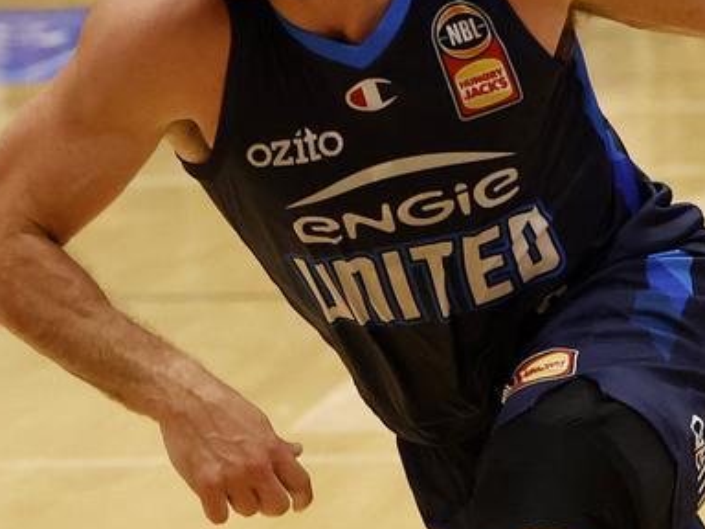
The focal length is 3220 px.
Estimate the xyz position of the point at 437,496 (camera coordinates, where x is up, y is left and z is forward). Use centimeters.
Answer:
(-29, -11, 403)

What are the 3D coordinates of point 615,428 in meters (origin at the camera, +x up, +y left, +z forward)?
(-0.19, -0.30, 3.65)

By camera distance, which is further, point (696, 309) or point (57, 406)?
point (57, 406)

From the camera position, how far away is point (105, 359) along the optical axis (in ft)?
12.1

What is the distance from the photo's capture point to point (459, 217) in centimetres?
384

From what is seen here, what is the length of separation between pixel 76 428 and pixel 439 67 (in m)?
3.41

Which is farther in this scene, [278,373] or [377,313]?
[278,373]

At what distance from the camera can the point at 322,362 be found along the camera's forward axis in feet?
24.9

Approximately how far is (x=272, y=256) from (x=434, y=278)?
0.24 meters

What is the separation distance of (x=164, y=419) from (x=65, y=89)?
429mm

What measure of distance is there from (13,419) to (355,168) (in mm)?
3490

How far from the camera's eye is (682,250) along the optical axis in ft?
13.1

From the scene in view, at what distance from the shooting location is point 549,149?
388cm

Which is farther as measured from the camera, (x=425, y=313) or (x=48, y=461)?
(x=48, y=461)

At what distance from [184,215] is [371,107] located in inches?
229

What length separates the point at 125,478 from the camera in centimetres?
662

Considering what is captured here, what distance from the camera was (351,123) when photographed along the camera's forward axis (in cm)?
379

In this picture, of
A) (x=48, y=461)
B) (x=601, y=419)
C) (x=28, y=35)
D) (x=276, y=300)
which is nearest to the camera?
(x=601, y=419)

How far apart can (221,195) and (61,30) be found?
32.6ft

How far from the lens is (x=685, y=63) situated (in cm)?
1255

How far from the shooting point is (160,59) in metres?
3.75

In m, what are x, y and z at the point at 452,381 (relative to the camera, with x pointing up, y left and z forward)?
(-0.14, -0.12, 3.91)

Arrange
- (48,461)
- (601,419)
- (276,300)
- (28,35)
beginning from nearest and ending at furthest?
(601,419) → (48,461) → (276,300) → (28,35)
